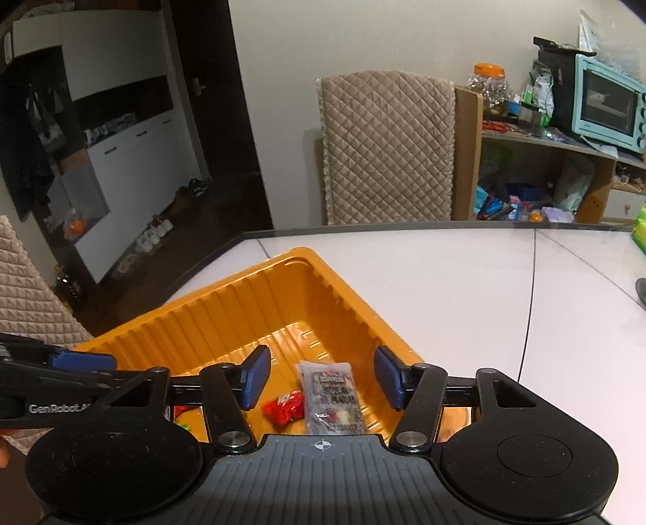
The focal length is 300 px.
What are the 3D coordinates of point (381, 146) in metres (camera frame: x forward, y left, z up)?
(0.882, -0.188, 0.421)

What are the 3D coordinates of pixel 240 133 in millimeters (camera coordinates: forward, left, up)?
(2540, 771, 1377)

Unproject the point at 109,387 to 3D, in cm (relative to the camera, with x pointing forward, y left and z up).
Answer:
(13.0, 11.9, -6.1)

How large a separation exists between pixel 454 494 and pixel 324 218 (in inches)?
53.63

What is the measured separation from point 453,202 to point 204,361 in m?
0.942

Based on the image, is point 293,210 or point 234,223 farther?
point 234,223

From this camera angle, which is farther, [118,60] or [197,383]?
[118,60]

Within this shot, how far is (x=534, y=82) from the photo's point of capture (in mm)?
741

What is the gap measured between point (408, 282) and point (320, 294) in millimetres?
124

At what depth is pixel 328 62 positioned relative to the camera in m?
0.906

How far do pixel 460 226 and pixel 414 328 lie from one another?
21.5cm

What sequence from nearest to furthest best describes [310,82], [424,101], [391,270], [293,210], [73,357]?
[73,357] → [391,270] → [424,101] → [310,82] → [293,210]

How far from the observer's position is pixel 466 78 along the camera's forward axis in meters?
0.848

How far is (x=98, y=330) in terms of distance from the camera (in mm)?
1408

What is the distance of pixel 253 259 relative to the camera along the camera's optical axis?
0.406 m

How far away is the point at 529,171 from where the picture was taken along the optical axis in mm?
1019

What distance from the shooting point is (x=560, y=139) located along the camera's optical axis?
0.652m

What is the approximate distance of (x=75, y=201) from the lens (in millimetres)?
1550

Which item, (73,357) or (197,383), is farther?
(73,357)

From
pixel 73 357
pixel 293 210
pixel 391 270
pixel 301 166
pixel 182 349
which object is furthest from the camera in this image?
pixel 293 210

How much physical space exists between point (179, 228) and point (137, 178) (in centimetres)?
54.6

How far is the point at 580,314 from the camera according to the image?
0.836 ft

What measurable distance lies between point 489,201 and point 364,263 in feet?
2.387
